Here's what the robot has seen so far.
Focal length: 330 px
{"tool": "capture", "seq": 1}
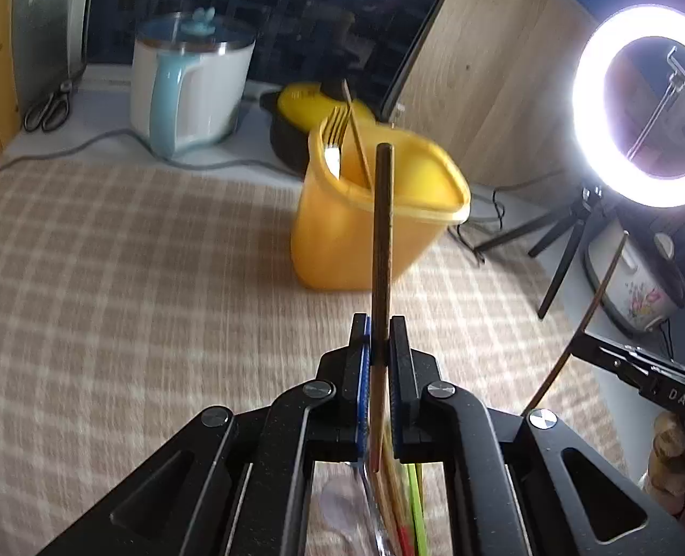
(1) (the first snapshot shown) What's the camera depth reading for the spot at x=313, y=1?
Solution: 40.4 cm
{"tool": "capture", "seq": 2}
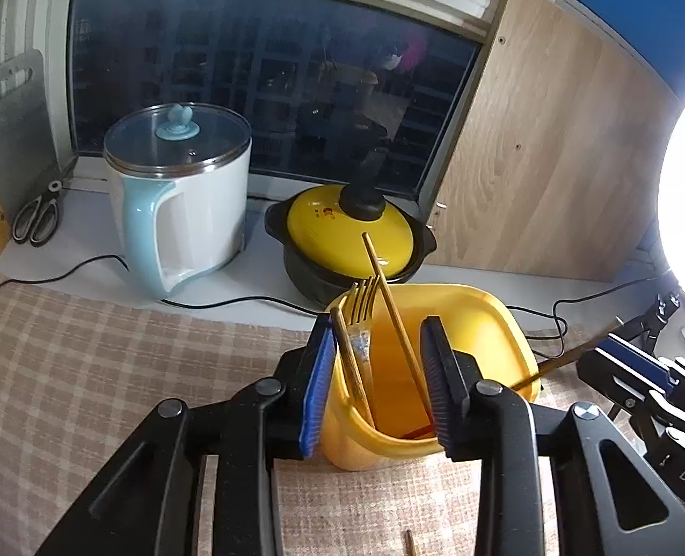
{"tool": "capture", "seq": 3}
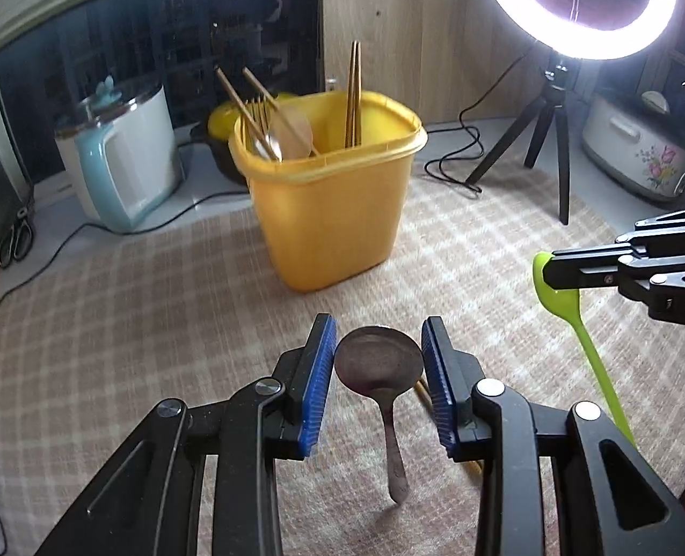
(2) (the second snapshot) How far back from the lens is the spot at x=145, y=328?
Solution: 30.0 cm
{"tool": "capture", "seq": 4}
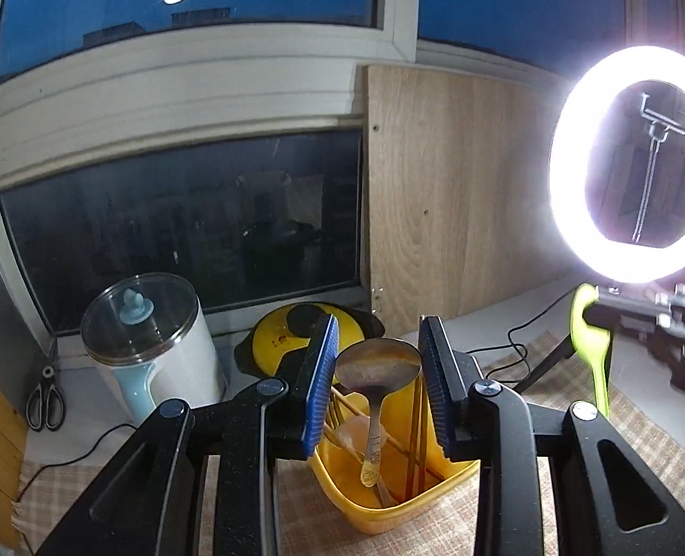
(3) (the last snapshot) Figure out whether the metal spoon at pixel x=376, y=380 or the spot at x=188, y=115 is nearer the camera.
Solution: the metal spoon at pixel x=376, y=380
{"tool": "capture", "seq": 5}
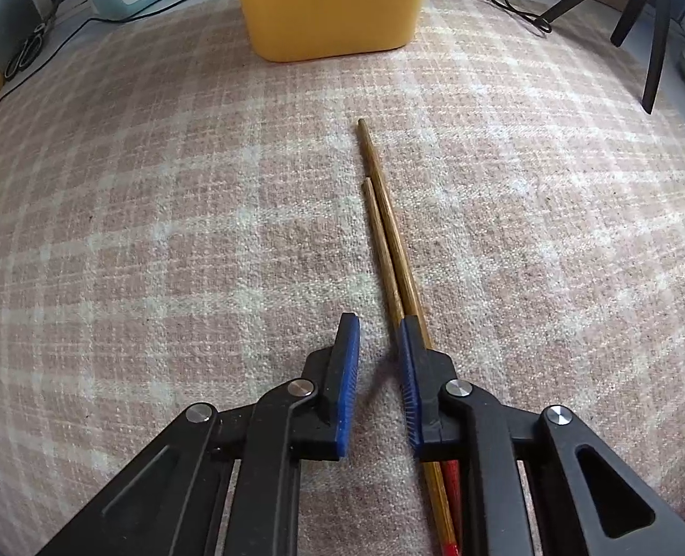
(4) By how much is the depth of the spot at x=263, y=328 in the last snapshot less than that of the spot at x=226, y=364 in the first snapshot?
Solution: 12.7 cm
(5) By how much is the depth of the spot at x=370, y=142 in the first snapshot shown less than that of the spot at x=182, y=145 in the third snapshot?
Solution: 19.1 cm
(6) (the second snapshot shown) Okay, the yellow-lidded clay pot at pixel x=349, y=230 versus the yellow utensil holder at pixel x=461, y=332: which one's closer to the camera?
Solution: the yellow utensil holder
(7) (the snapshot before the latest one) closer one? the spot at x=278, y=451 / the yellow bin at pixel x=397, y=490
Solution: the spot at x=278, y=451
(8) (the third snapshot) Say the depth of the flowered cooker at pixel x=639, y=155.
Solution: 37.0 cm
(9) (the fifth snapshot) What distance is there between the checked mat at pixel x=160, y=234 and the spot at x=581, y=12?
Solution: 55.3 cm
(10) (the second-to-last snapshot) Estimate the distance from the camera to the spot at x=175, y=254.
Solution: 47.9 cm
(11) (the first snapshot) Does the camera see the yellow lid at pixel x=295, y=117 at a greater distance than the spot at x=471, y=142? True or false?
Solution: false
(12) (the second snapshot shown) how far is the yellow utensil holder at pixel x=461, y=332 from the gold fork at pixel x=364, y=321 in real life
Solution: 8.9 cm
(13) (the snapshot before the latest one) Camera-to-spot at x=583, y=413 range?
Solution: 6.1 cm
